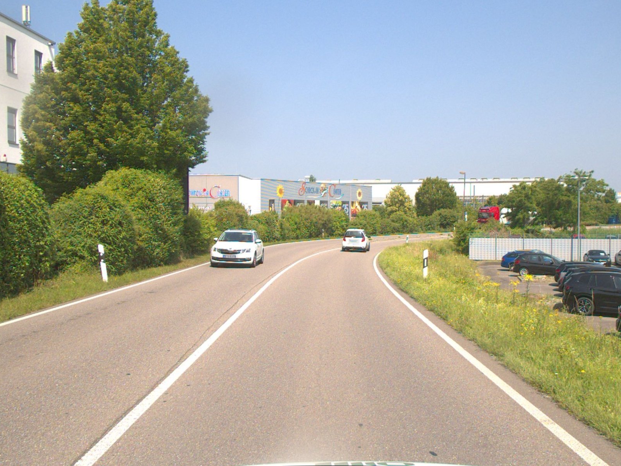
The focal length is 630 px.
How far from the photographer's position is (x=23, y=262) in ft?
45.0

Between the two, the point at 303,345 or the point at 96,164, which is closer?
the point at 303,345

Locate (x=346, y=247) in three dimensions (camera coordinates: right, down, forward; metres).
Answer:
(2.57, 1.00, 44.26)

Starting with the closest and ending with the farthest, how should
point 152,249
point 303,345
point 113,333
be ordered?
point 303,345
point 113,333
point 152,249

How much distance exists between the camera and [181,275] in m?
20.8

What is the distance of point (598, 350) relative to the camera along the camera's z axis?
7.33 metres

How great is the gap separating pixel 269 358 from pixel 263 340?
1245mm

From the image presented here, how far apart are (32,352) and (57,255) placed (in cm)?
979

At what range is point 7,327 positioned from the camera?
995cm

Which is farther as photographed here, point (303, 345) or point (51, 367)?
point (303, 345)

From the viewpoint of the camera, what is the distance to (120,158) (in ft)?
77.6

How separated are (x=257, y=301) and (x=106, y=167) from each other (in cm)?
1481

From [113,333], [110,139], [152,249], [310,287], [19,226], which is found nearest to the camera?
[113,333]

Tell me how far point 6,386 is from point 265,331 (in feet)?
13.7

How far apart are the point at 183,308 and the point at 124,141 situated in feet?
40.4

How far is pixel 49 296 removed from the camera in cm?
1355

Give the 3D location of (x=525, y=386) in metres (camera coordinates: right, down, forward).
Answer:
(2.20, 1.50, 6.35)

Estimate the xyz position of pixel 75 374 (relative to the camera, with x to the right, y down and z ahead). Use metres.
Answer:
(-2.54, 1.46, 6.86)

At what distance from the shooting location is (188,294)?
14988 mm

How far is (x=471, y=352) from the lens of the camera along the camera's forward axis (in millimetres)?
8167

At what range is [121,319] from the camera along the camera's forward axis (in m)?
10.9

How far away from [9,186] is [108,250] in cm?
544

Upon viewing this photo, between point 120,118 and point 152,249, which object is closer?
point 152,249
